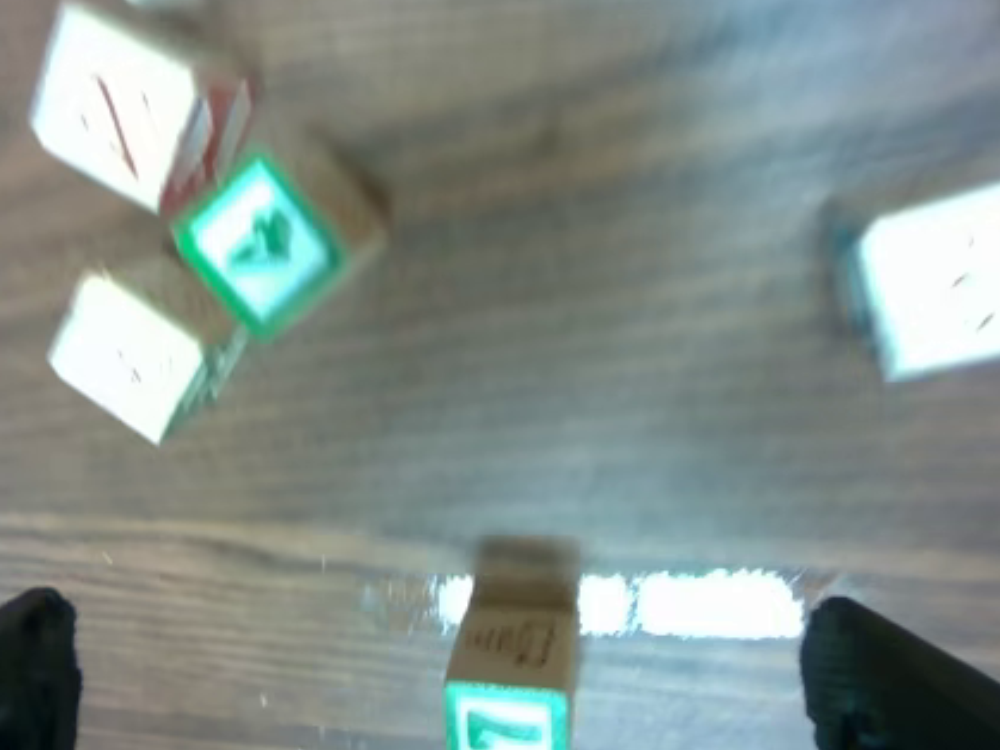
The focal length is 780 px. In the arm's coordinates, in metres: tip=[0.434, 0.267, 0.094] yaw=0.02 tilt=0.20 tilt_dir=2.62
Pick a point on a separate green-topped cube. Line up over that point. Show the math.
Separate green-topped cube: at (278, 235)
Spot straight below the gripper: (532, 365)
Error right in the image ~ -0.051 m
Error up in the image ~ 0.035 m
Image right, in the arm's axes = (cos(yaw), sin(yaw)) = (cos(0.02), sin(0.02)) = (1.000, 0.020)
Image up, in the arm's axes = (-sin(yaw), cos(yaw)) = (-0.020, 1.000)
Move = error right * image right + error up * image up = -0.051 * (1.000, 0.020) + 0.035 * (-0.020, 1.000) = (-0.052, 0.034) m
Goal = tip + move = (0.434, 0.267) + (-0.052, 0.034) = (0.382, 0.301) m
Length of the move = sqrt((-0.052)**2 + 0.034**2) = 0.062 m
Lined up already (within 0.02 m)? 0.062 >= 0.02, so no
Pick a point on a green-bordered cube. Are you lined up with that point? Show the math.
Green-bordered cube: at (509, 679)
Spot straight below the gripper: (532, 365)
Error right in the image ~ 0.000 m
Error up in the image ~ -0.070 m
Image right, in the arm's axes = (cos(yaw), sin(yaw)) = (cos(0.02), sin(0.02)) = (1.000, 0.020)
Image up, in the arm's axes = (-sin(yaw), cos(yaw)) = (-0.020, 1.000)
Move = error right * image right + error up * image up = 0.000 * (1.000, 0.020) + (-0.070) * (-0.020, 1.000) = (0.001, -0.070) m
Goal = tip + move = (0.434, 0.267) + (0.001, -0.070) = (0.435, 0.197) m
Length of the move = sqrt(0.001**2 + (-0.070)**2) = 0.070 m
Lined up (within 0.02 m)? 0.070 >= 0.02, so no
